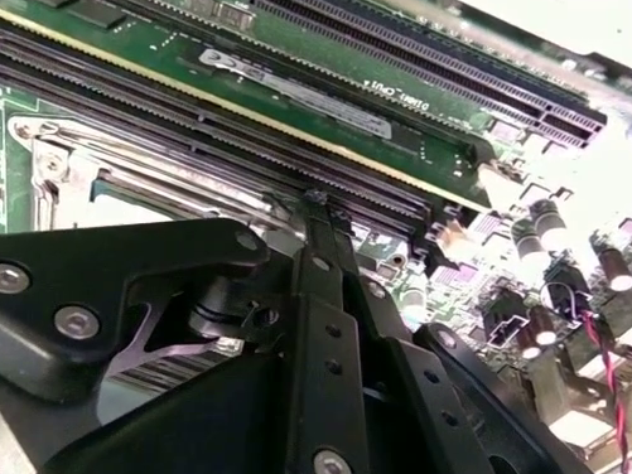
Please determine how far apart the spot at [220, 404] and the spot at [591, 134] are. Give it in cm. 10.7 cm
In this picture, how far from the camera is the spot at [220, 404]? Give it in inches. 2.8 in
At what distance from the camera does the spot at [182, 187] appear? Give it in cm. 15.4 cm
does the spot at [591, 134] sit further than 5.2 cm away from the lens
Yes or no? Yes
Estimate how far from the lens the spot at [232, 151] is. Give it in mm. 147 mm
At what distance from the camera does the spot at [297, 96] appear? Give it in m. 0.118 m
